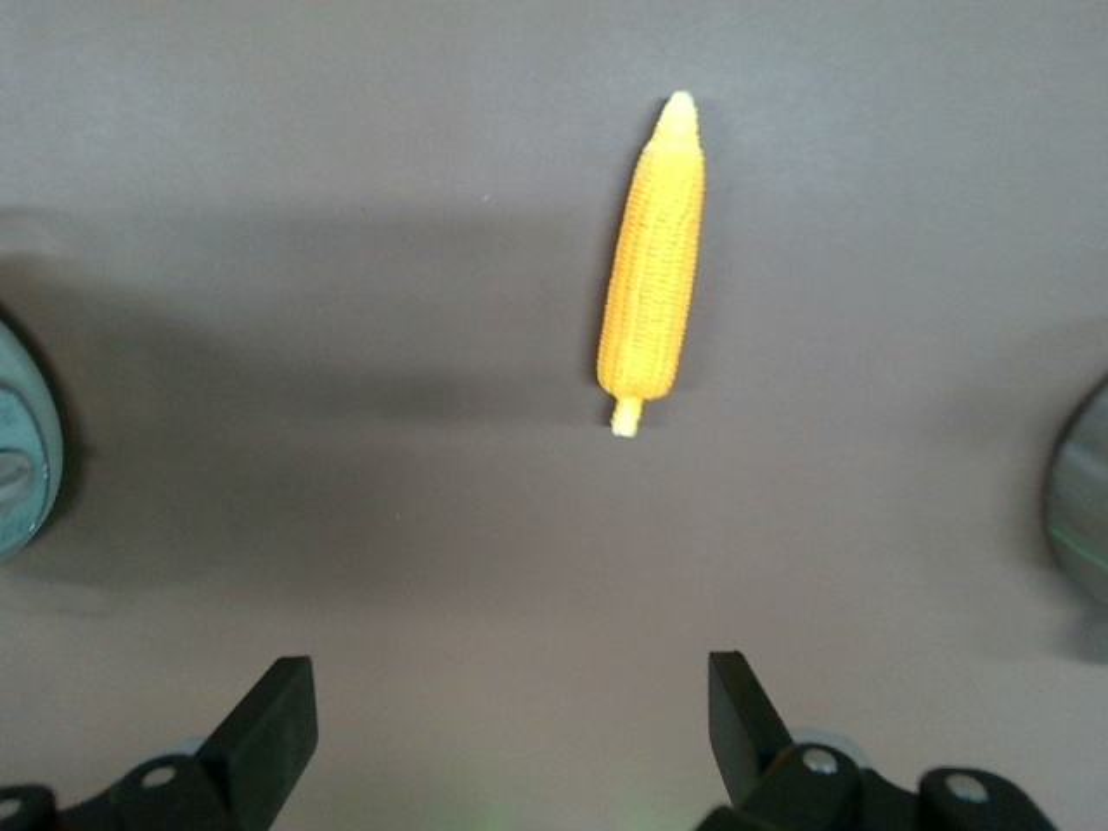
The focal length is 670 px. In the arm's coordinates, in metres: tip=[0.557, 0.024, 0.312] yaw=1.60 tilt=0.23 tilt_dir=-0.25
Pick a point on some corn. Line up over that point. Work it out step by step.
Corn: pixel (655, 262)
Spot straight below the gripper: (566, 355)
Gap right in the image ≈ 0.054 m
Gap up in the image ≈ 0.067 m
Image right, in the arm's axes = (cos(yaw), sin(yaw)) = (cos(1.60), sin(1.60)) = (-0.029, 1.000)
Image up, in the arm's axes = (-sin(yaw), cos(yaw)) = (-1.000, -0.029)
Move = gap right · image right + gap up · image up = 0.054 · (-0.029, 1.000) + 0.067 · (-1.000, -0.029) = (-0.069, 0.052) m
New position = tip + move = (0.557, 0.024) + (-0.069, 0.052) = (0.488, 0.076) m
Length of the move = √((-0.069)² + 0.052²) = 0.086 m
Lined up already (within 0.02 m)? 0.086 ≥ 0.02, so no
